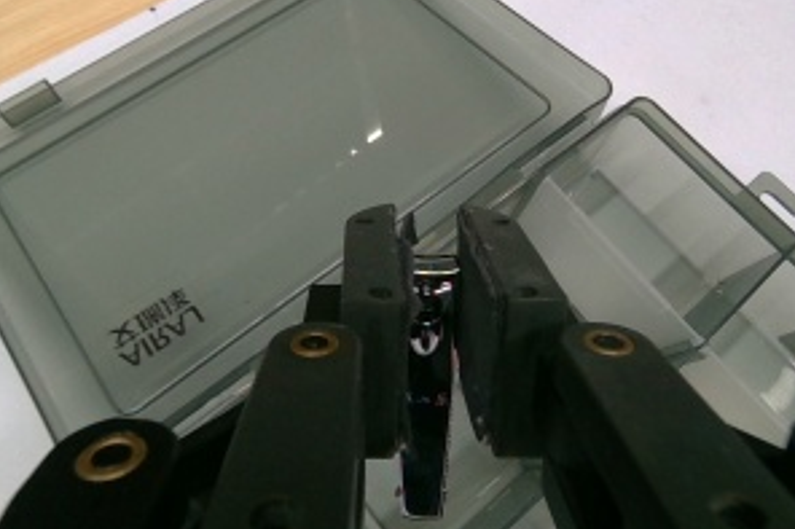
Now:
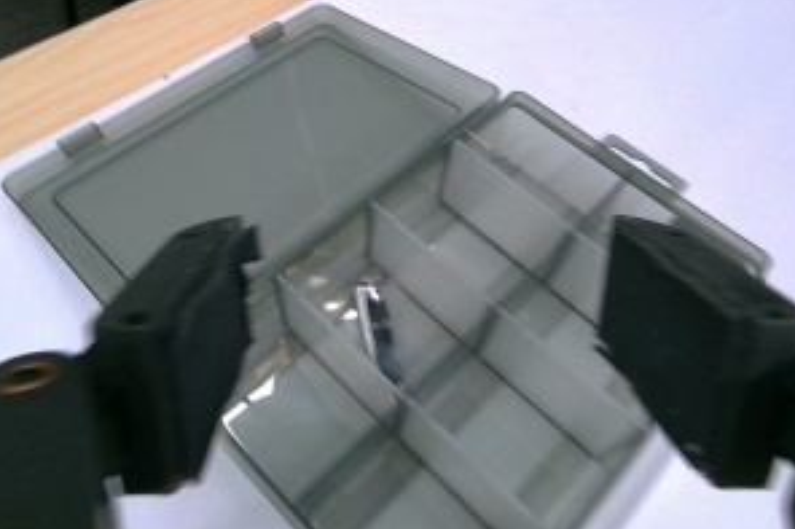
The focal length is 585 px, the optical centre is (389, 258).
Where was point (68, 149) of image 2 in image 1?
[11, 115]
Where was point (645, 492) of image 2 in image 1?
out of view
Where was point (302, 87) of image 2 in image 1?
[335, 41]
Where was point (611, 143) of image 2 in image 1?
[762, 188]
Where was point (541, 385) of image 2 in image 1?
out of view
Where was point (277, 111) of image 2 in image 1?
[299, 77]
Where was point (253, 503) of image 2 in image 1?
out of view
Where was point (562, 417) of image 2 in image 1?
out of view
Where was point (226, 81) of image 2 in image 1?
[234, 24]
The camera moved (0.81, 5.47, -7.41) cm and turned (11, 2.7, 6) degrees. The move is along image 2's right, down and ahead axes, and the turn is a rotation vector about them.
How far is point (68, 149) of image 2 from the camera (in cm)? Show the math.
Match in image 1: (11, 115)
Lens distortion: small
Corrected for the turn = (11, 115) rotated by (-11, -2.7, -6) degrees = (-28, 269)
Disparity in y = 269 − 149 = 120 px
Pixels from centre = 269 − 258 = 11 px
Depth = (focal length × move down − pixels from centre × move ahead) ÷ disparity = (585 × 5.47 − 11 × (-7.41)) ÷ 120 = (3199.95 − (-81.51)) ÷ 120 = 3281.46 ÷ 120 = 27.3 cm
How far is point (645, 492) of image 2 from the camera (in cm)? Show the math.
Match in image 1: out of view, so can't triangulate
Estimated depth ≈ 21.9 cm
